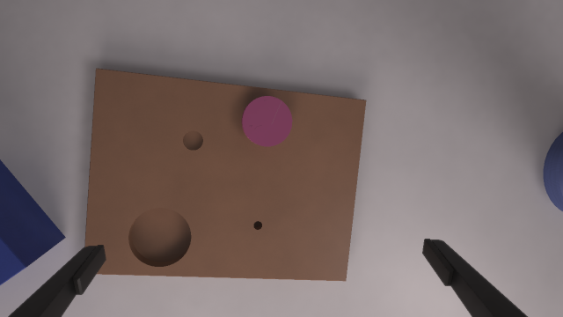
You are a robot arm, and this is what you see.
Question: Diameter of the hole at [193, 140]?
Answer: 0.6 inches

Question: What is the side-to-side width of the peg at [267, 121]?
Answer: 1.5 inches

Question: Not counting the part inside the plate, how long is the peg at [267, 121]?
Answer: 0.4 inches

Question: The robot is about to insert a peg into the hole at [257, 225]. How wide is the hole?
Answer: 0.3 inches

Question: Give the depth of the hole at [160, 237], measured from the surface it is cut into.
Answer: 0.4 inches

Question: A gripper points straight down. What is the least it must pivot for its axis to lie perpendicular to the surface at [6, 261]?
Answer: 0 degrees

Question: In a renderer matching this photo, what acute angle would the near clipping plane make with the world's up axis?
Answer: 79 degrees

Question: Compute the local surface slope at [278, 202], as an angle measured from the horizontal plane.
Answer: 0 degrees

